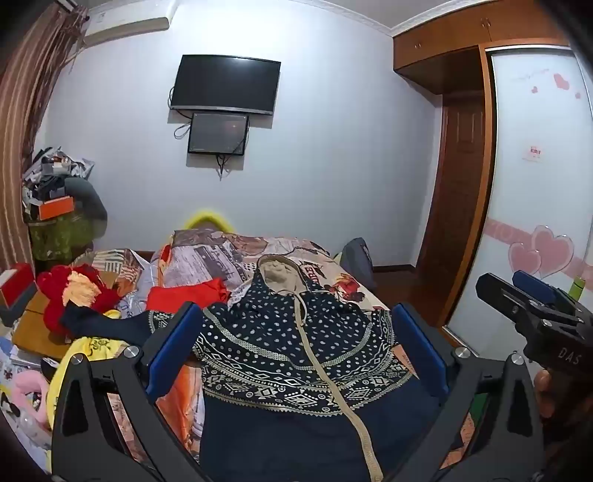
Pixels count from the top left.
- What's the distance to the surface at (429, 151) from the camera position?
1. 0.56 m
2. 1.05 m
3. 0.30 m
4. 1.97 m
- 4
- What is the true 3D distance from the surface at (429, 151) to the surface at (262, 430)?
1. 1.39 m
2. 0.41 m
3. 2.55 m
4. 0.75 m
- 3
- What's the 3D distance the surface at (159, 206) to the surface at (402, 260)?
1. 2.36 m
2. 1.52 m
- 1
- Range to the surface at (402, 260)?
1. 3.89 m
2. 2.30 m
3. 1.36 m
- 2
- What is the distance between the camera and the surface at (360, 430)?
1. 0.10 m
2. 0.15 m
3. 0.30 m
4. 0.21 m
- 4
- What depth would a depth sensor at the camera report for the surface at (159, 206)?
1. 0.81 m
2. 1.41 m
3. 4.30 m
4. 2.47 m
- 2
